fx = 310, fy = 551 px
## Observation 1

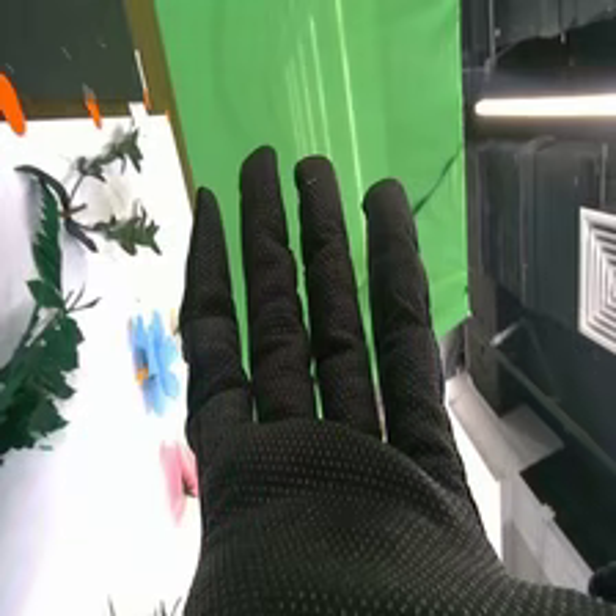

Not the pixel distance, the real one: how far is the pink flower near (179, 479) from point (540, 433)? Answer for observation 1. 403 cm.
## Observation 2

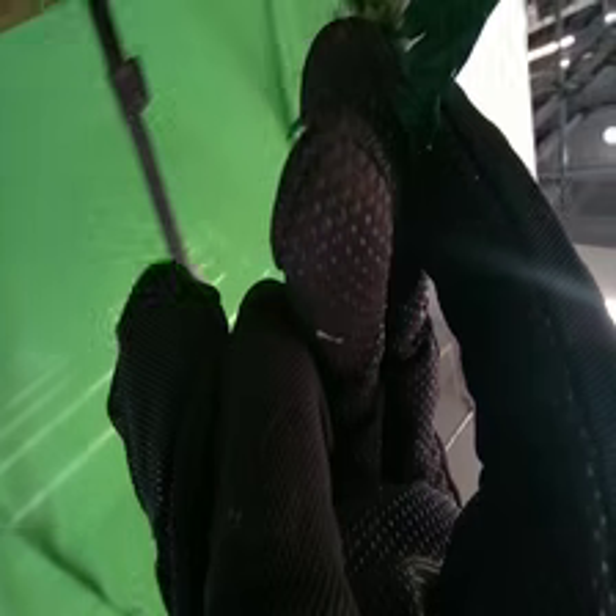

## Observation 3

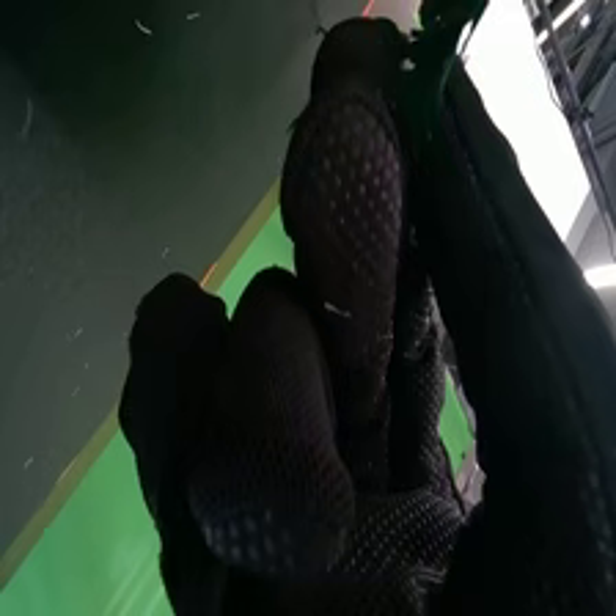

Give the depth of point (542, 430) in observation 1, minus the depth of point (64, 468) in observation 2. 222 cm.
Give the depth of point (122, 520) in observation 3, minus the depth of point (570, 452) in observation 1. -202 cm.
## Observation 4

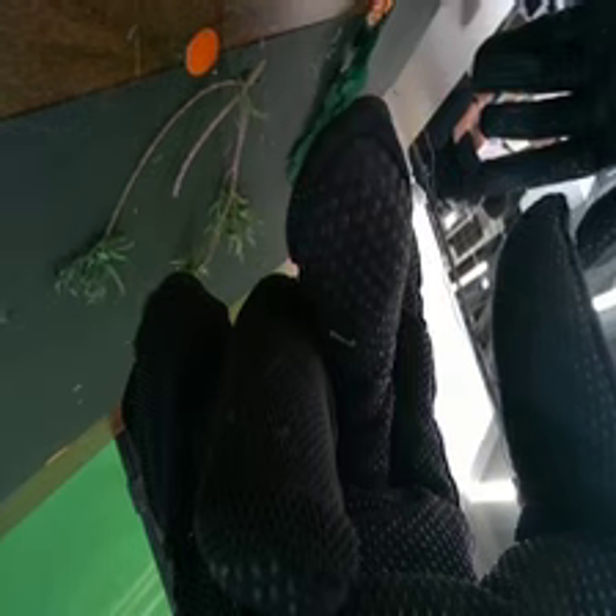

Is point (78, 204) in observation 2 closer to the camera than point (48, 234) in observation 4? No.
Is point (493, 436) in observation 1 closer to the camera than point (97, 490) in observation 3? No.
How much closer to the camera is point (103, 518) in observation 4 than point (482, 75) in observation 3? 125 cm.
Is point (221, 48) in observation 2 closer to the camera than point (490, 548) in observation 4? Yes.
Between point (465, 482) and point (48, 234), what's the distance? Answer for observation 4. 347 cm.
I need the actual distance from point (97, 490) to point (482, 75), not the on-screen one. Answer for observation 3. 273 cm.
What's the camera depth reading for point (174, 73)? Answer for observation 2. 105 cm.
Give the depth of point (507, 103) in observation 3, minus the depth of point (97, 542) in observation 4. 135 cm.
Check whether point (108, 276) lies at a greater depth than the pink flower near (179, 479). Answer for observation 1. No.
